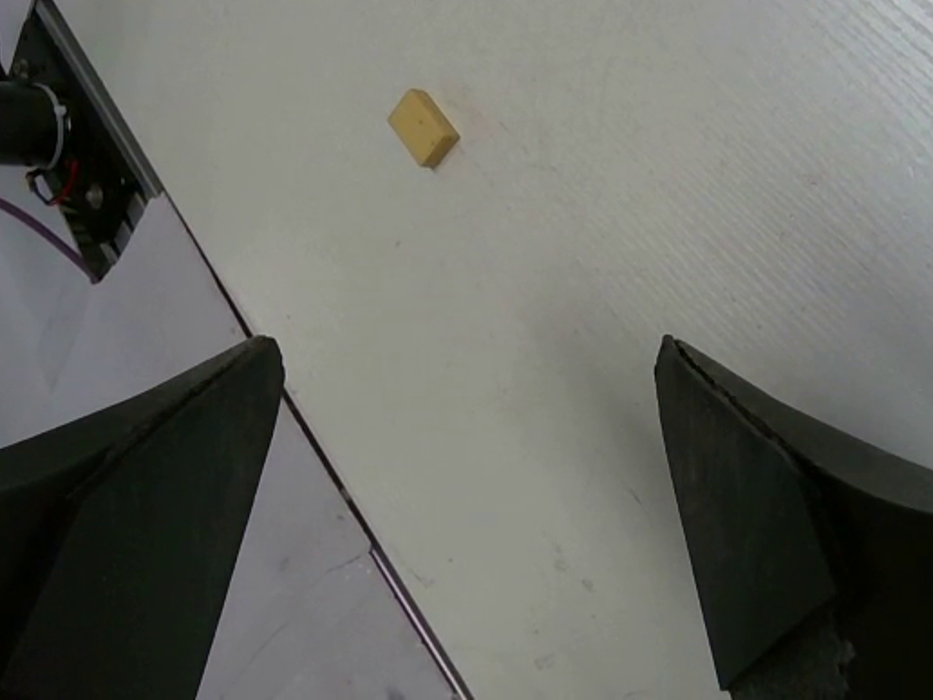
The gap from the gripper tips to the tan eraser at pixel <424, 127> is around 21 cm.
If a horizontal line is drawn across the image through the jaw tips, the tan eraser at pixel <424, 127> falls above it.
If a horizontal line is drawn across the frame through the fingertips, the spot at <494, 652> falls below it.
